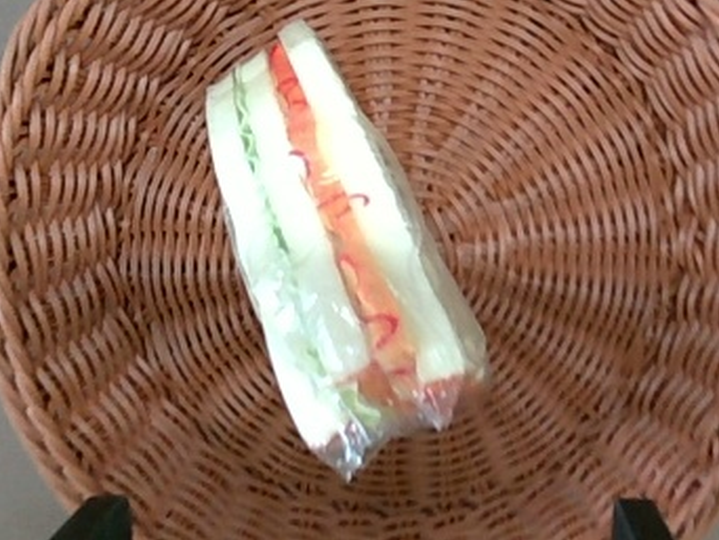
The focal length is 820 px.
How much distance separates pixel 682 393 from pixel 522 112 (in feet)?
0.40

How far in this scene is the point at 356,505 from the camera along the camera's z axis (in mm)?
336

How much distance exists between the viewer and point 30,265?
0.29 m

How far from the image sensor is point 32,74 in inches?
10.71

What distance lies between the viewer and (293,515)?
0.33 metres

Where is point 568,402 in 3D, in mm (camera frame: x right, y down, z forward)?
(84, 53, 323)

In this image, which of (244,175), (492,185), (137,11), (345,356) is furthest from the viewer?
(492,185)

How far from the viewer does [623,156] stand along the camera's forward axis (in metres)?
0.30

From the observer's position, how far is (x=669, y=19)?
0.27 m

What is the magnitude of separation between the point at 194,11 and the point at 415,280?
0.475 feet

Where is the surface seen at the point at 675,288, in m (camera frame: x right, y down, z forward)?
(0.124, 0.007, 0.309)

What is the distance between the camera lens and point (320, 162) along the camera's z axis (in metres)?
0.24

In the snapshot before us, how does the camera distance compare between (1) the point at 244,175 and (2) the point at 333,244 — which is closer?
(2) the point at 333,244

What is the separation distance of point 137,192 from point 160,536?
12.8 centimetres

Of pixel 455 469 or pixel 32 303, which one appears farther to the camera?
pixel 455 469

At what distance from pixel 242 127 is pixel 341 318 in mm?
84

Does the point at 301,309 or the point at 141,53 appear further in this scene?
the point at 141,53

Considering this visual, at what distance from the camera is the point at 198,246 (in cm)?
31.9

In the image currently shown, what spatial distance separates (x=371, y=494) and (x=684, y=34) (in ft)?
0.70

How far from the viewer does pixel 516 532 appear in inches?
12.40

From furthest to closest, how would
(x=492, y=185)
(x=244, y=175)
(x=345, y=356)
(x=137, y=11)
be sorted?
(x=492, y=185) → (x=137, y=11) → (x=244, y=175) → (x=345, y=356)

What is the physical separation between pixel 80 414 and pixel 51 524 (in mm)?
81

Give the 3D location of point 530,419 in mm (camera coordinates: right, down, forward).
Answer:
(69, 60, 324)
